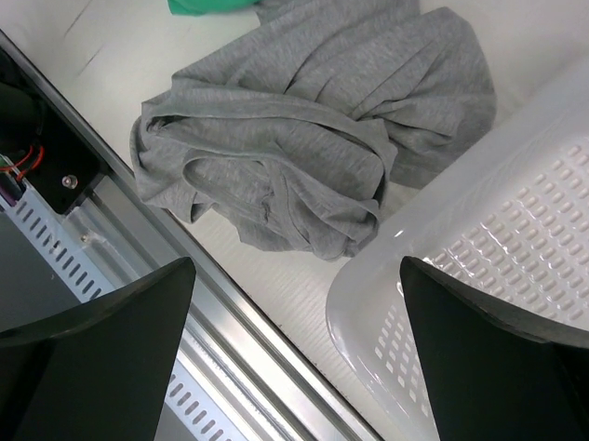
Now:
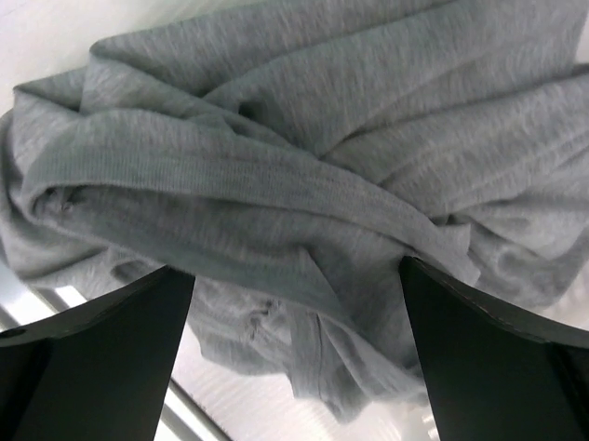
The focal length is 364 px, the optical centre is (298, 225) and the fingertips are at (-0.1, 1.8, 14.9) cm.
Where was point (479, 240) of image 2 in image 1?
[397, 132]
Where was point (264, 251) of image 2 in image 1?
[252, 143]
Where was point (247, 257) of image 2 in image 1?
[245, 148]
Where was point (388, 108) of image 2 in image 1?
[307, 60]
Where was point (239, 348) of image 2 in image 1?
[260, 229]
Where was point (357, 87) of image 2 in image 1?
[288, 55]
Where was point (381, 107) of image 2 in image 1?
[301, 60]
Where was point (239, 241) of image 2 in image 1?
[240, 141]
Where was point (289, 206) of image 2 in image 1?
[259, 116]
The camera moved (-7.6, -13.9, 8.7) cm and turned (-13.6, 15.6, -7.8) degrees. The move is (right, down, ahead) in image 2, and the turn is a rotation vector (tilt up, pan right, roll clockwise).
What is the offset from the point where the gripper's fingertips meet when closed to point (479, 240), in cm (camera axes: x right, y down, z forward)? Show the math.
In image 1: (397, 132)
Lens distortion: small
With the camera's turn undone = (397, 132) rotated by (13.6, -15.6, 7.8) degrees = (318, 47)
Parallax in y = 47 - 240 = -193 px
Pixels from centre = 47 - 225 = -178 px
Depth = (focal length · move down - pixels from centre · move ahead) / parallax = (364 · (-13.9) - (-178) · 8.7) / (-193) = (-5059.6 - (-1548.6)) / (-193) = -3511 / (-193) = 18.2 cm
Right of the camera = (x - centre x) · depth / focal length = (479 - 298) · 18.2 / 364 = 9.0 cm
Down from the camera = (y - centre y) · depth / focal length = (240 - 225) · 18.2 / 364 = 0.8 cm
From the fingertips = (right, down, depth) - fingertips = (9.0, 0.8, 18.2) - (-0.1, 1.8, 14.9) = (9.1, -1.0, 3.3) cm
If I closed now, would that point be between the fingertips? no
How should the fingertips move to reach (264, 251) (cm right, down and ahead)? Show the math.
In image 1: (252, 143)
Lens distortion: small
With the camera's turn undone = (252, 143) rotated by (13.6, -15.6, 7.8) degrees = (156, 20)
Parallax in y = 20 - 251 = -231 px
Pixels from centre = 20 - 225 = -205 px
Depth = (focal length · move down - pixels from centre · move ahead) / parallax = (364 · (-13.9) - (-205) · 8.7) / (-231) = (-5059.6 - (-1783.5)) / (-231) = -3276.1 / (-231) = 14.2 cm
Right of the camera = (x - centre x) · depth / focal length = (264 - 298) · 14.2 / 364 = -1.3 cm
Down from the camera = (y - centre y) · depth / focal length = (251 - 225) · 14.2 / 364 = 1.0 cm
From the fingertips = (right, down, depth) - fingertips = (-1.3, 1.0, 14.2) - (-0.1, 1.8, 14.9) = (-1.2, -0.8, -0.7) cm
If I closed now, would that point be between the fingertips? maybe
